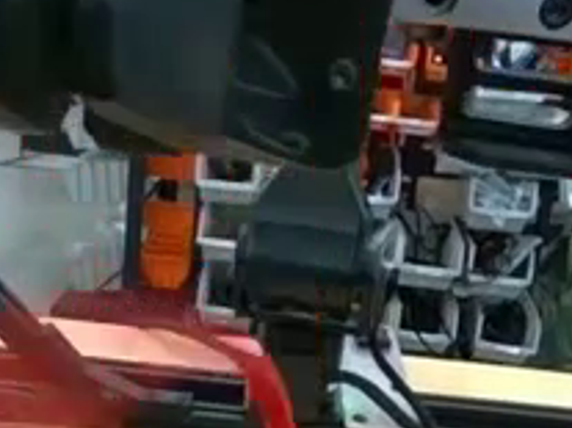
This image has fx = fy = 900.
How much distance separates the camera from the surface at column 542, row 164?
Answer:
179 mm
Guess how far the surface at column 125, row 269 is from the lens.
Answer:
2576 mm
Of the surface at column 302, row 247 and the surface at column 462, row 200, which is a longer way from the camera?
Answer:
the surface at column 462, row 200
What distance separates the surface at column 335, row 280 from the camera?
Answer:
537 mm
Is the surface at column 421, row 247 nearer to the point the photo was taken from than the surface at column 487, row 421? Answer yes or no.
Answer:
no
